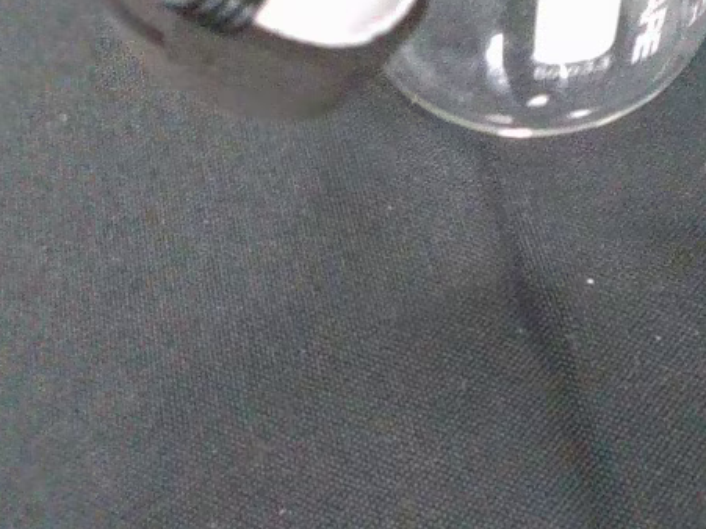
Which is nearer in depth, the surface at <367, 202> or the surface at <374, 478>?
the surface at <374, 478>

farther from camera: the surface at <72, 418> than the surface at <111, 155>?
no

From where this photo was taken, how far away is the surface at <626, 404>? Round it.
about 14 cm

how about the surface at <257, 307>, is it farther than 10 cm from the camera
yes

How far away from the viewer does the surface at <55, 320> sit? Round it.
about 16 cm

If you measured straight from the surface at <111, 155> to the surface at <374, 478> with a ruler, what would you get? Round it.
about 7 cm

